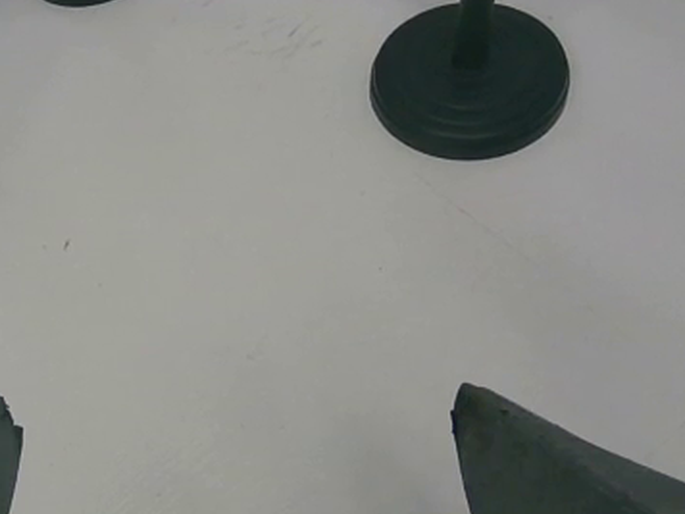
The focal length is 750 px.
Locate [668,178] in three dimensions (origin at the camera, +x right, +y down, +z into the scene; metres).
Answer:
(0.171, -0.041, 0.427)

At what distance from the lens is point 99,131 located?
0.470m

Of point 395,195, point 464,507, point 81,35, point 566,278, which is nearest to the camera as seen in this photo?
point 464,507

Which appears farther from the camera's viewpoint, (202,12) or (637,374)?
(202,12)

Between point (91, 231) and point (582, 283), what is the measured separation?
0.884ft

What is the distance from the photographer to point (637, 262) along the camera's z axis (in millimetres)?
400

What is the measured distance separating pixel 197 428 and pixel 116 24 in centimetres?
30.9

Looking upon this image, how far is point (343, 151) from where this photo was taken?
0.449m

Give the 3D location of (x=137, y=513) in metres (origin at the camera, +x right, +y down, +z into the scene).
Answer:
(-0.097, 0.121, 0.339)

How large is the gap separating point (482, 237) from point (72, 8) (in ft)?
1.116

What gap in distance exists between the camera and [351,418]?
0.361 meters

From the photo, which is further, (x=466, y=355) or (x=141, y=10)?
(x=141, y=10)

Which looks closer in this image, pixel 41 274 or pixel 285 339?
pixel 285 339

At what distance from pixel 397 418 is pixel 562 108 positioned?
0.208 meters

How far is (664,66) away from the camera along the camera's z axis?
46.9 cm

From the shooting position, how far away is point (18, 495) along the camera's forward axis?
0.344 metres

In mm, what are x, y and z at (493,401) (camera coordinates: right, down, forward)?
(27, 26, 138)

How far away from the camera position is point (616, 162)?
17.08 inches

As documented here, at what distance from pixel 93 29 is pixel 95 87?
5.7cm

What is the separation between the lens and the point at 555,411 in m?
0.359

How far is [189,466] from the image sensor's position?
13.77 inches

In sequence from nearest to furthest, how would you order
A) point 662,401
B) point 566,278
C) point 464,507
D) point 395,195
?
point 464,507
point 662,401
point 566,278
point 395,195

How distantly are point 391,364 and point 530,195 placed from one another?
0.411 ft
